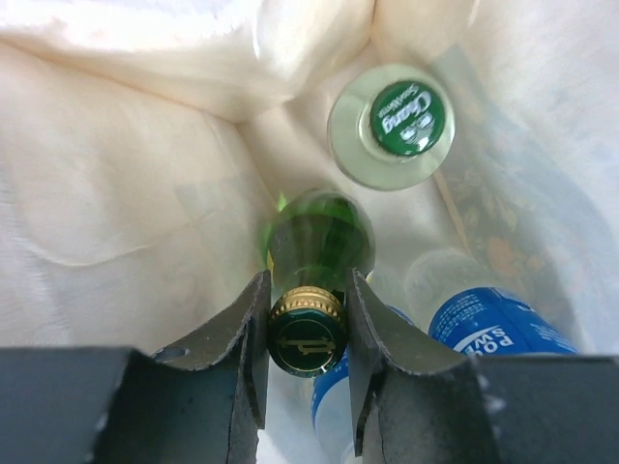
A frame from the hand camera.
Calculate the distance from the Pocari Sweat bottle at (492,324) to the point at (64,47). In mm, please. 191 mm.
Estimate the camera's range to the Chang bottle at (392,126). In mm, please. 134 mm.
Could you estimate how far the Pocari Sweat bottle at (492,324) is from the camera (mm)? 179 mm.
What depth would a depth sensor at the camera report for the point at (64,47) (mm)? 86 mm.
